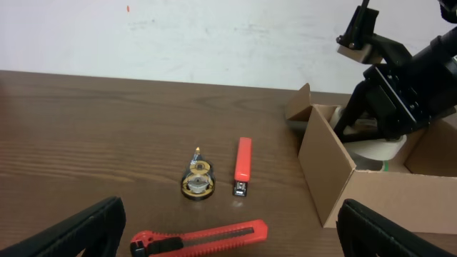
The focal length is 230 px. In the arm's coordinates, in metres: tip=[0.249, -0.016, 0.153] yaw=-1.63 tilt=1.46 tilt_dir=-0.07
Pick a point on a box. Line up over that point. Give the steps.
Box: pixel (410, 192)
Where the gripper would land: below the image
Error right in the image ≈ 0.196 m
Error up in the image ≈ 0.103 m
Image right, in the arm's axes = (cos(yaw), sin(yaw)) = (cos(-1.63), sin(-1.63)) = (-0.059, -0.998)
Image up, in the arm's axes = (-sin(yaw), cos(yaw)) = (0.998, -0.059)
Move = error right * image right + error up * image up = 0.196 * (-0.059, -0.998) + 0.103 * (0.998, -0.059) = (0.091, -0.202) m
Goal = tip + move = (0.249, -0.016) + (0.091, -0.202) = (0.340, -0.218) m
Length of the move = sqrt(0.091^2 + (-0.202)^2) = 0.222 m
Lined up to begin with (within 0.02 m)? 0.222 >= 0.02, so no
